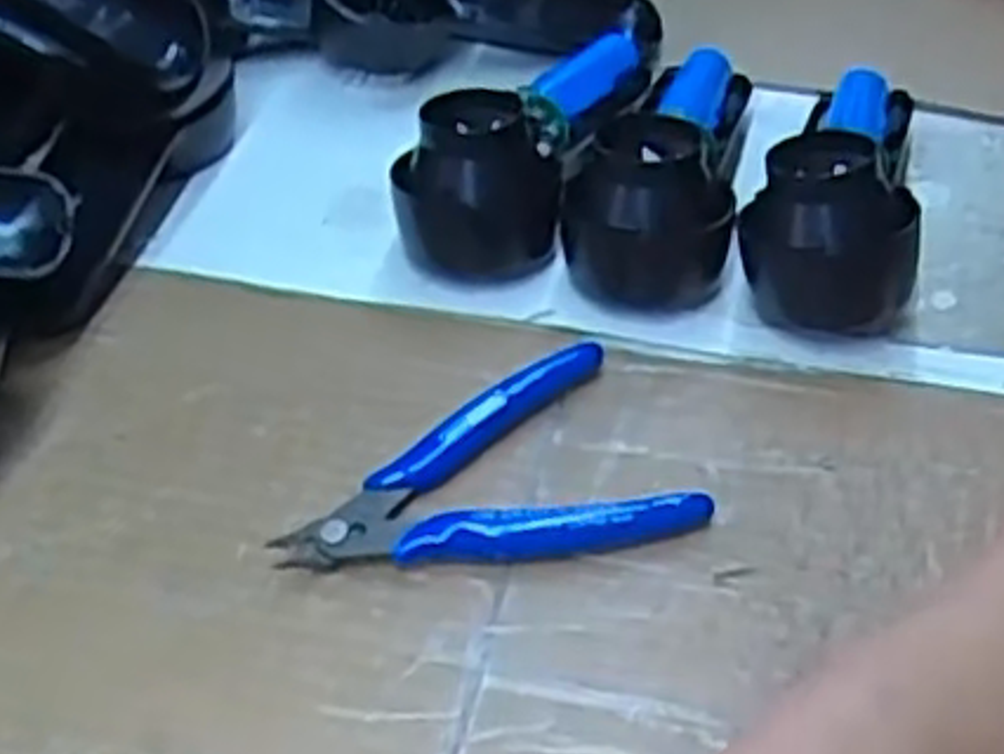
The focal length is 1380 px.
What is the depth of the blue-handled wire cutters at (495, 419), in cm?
41.1
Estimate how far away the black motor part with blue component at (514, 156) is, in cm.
53.5
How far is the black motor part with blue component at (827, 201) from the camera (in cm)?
50.9
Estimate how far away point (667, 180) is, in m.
0.494
